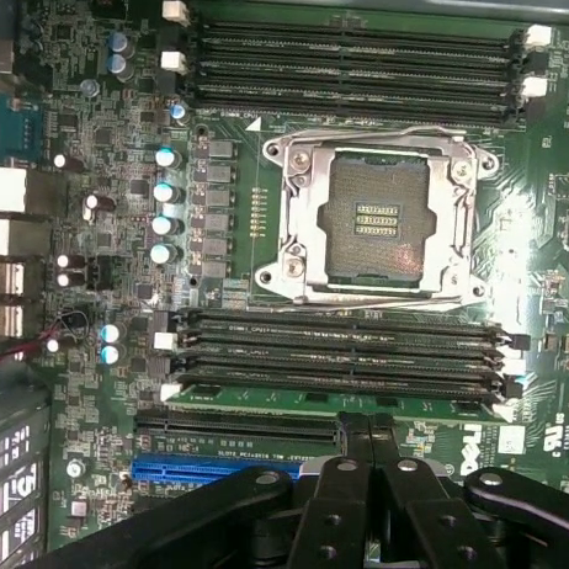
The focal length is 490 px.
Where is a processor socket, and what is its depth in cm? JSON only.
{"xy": [377, 205], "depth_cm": 21.1}
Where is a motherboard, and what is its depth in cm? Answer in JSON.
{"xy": [317, 214], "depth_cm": 20.6}
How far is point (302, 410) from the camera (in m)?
0.187
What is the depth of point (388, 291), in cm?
21.3
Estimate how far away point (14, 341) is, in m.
0.206
